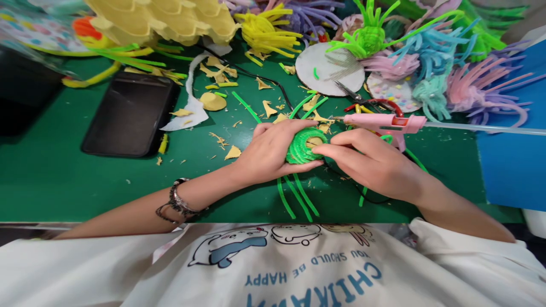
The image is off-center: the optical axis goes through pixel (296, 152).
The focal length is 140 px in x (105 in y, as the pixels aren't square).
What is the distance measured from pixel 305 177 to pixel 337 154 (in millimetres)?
122

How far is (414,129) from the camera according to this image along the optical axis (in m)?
0.185

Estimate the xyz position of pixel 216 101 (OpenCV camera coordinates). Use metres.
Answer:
(-0.127, -0.108, 0.220)

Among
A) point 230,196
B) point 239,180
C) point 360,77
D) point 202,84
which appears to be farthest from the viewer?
point 360,77

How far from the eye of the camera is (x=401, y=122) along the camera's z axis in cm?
19.4

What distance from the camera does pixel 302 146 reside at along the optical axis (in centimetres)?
14.6

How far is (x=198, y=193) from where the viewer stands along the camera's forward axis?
0.158 m

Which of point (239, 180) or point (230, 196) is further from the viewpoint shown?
point (230, 196)

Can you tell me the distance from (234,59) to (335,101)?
0.703 feet

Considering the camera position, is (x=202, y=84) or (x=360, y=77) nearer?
(x=202, y=84)

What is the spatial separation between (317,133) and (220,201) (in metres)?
0.191

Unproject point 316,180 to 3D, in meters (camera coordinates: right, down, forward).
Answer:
(0.032, 0.061, 0.229)

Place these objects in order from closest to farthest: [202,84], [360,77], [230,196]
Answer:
[230,196], [202,84], [360,77]

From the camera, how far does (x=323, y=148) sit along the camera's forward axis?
0.128 metres

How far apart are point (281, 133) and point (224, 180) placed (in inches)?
3.92

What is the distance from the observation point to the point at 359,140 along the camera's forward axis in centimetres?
10.9

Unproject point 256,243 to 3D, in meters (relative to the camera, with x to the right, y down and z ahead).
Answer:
(-0.045, 0.133, 0.154)

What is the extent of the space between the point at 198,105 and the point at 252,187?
7.48 inches

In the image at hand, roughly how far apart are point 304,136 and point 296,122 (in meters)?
0.020

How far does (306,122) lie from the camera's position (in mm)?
147

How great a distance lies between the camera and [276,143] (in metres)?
0.142

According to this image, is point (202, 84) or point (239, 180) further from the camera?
point (202, 84)

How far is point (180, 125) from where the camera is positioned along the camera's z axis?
0.702ft
